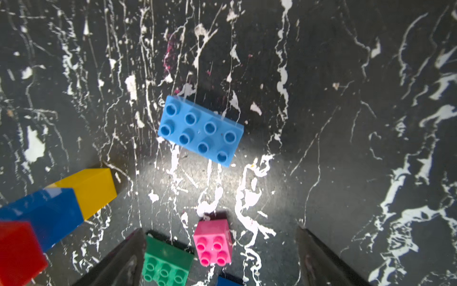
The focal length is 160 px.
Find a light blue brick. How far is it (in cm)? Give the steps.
Location: (208, 134)
Edges: (162, 113), (237, 147)
Apparent size = √((237 − 162)² + (147 − 113)²) = 82 px
Real size ≈ 6.3 cm
Depth = focal length × real size ÷ apparent size = 160 × 6.3 ÷ 82 = 12.3 cm
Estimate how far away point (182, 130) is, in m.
0.13
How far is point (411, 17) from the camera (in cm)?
10.4
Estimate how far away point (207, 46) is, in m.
0.13
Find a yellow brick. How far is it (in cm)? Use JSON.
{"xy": [91, 183], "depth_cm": 15.0}
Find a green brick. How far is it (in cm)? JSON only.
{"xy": [167, 261], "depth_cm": 16.9}
